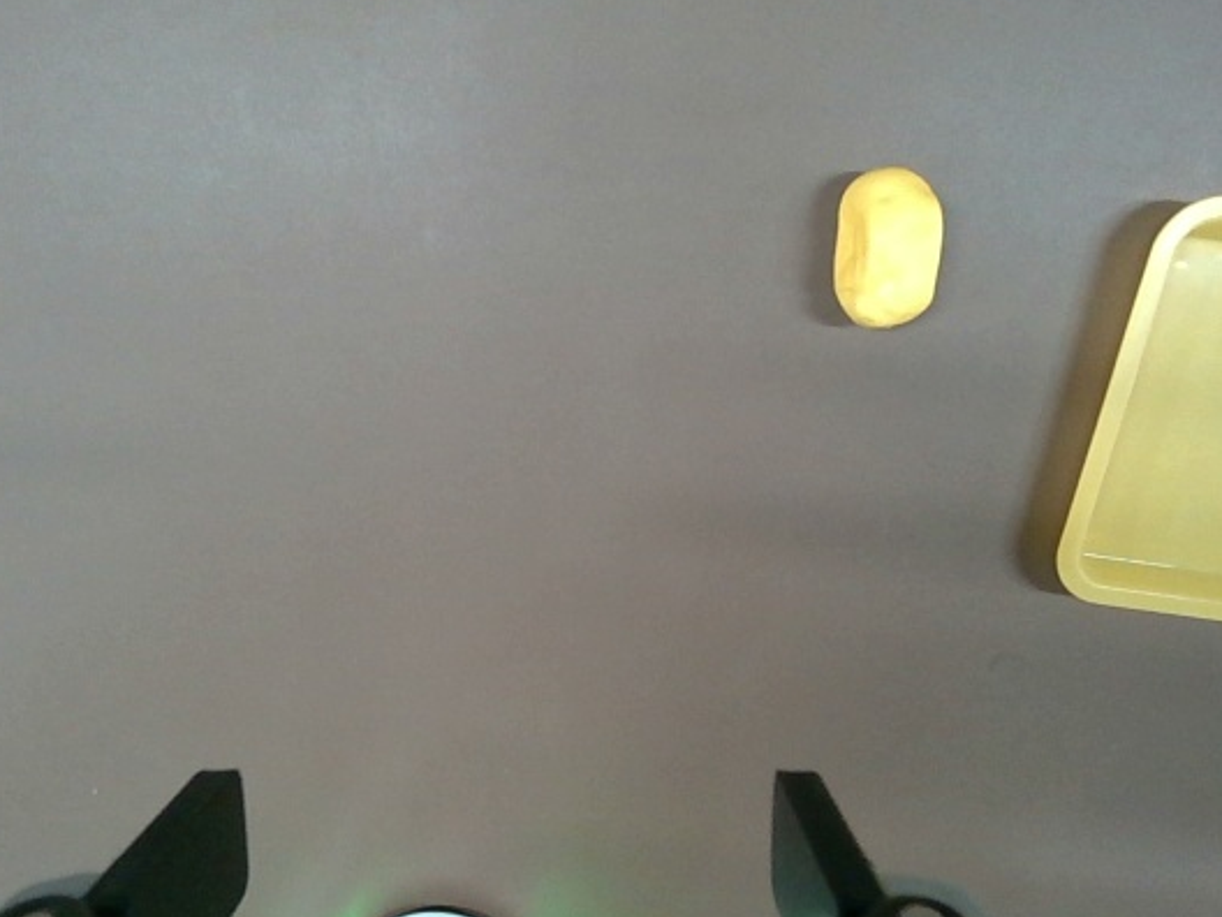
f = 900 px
* **the potato at [887, 244] long side:** 9.4 cm.
* **breadth of the potato at [887, 244]:** 6.3 cm.
* **estimated depth of the tray at [1183, 457]:** 59.0 cm.
